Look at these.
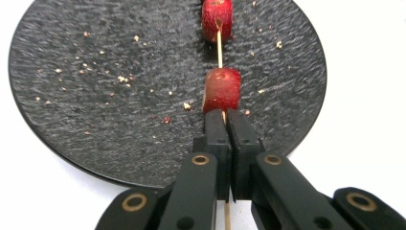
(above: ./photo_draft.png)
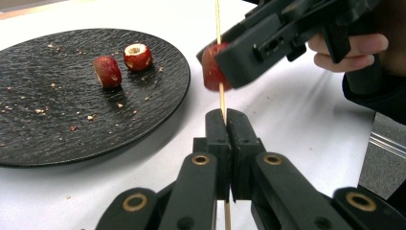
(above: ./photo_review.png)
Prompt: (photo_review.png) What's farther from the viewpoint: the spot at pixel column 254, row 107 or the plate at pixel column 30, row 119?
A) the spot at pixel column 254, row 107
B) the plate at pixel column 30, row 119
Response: A

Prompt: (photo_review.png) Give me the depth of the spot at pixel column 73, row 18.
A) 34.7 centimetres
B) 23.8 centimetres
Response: A

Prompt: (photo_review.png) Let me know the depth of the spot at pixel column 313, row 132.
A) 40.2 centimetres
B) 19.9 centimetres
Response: B

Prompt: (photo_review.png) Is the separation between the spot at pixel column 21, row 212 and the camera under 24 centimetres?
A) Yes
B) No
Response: A

